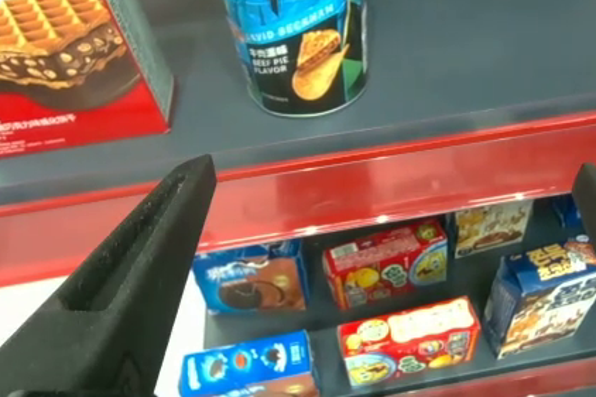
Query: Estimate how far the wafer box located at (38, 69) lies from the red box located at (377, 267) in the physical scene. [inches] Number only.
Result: 15.7
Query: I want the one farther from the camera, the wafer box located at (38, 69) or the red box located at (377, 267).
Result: red box
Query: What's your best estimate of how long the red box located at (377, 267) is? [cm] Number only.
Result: 14.3
